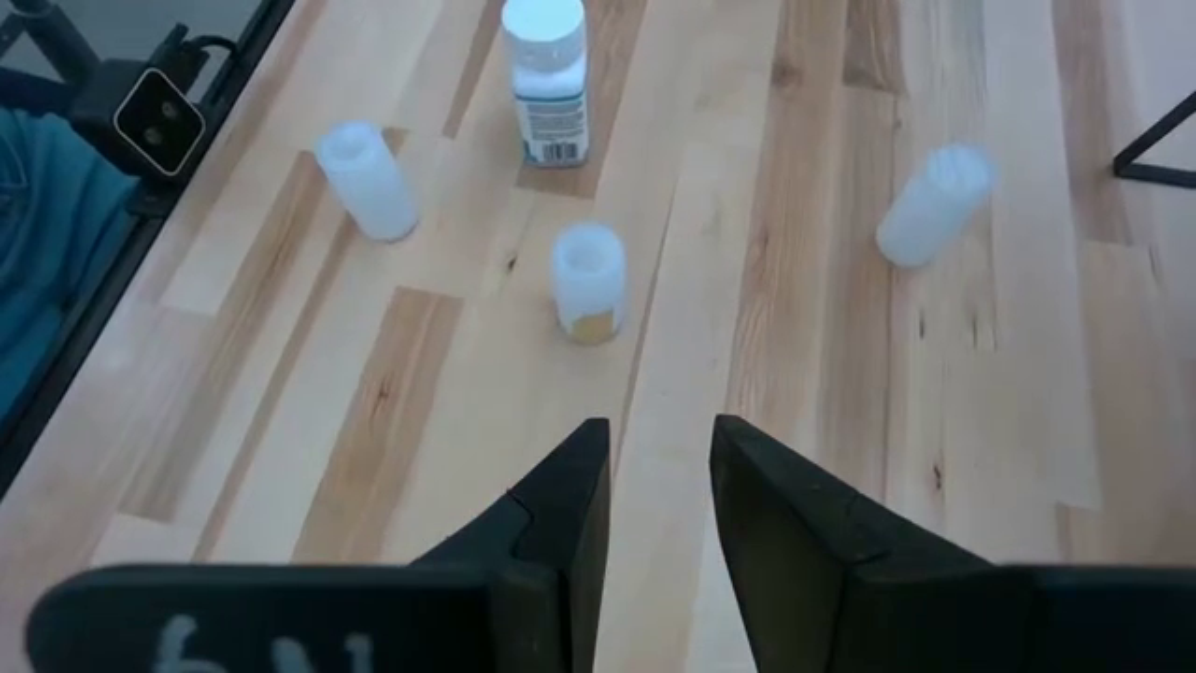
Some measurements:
Toward the Melatonin bottle, the pale bottles must move in the image in this vertical direction: up.
the way the pale bottles has to move sideways to be horizontally centred in the shot: right.
